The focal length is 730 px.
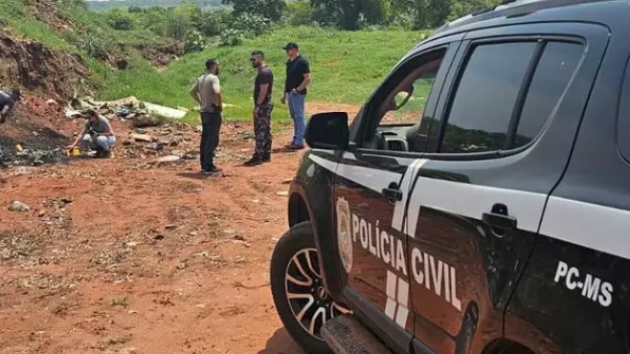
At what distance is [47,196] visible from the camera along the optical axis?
31.4ft

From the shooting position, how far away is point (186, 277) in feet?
20.7

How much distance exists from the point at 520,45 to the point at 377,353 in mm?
1545

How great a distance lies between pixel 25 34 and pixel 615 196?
21812 millimetres

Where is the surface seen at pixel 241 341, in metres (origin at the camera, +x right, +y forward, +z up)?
(-0.50, 4.92, -1.12)

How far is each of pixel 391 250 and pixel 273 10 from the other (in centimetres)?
6172

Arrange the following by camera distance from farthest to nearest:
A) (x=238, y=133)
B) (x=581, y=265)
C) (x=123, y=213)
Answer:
1. (x=238, y=133)
2. (x=123, y=213)
3. (x=581, y=265)

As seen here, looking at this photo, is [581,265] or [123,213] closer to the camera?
[581,265]

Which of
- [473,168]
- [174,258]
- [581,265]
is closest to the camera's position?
[581,265]

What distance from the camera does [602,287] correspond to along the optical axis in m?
1.88

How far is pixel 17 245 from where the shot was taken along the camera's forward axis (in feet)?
24.4

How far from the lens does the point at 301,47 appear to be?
35.4 metres

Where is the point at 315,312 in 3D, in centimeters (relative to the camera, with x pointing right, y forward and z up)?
(0, 448, -83)

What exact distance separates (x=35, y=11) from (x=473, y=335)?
93.4 ft

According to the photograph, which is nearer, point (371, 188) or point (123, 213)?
point (371, 188)

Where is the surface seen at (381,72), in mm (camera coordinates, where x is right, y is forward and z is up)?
(2547, 28537, 4073)

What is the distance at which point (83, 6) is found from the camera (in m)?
39.9

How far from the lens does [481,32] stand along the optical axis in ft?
9.87

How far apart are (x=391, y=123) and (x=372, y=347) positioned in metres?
1.33

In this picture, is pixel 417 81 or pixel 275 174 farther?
pixel 275 174

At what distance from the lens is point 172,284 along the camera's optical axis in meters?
6.15

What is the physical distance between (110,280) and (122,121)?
1105cm

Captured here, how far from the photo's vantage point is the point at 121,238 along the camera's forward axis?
762 centimetres
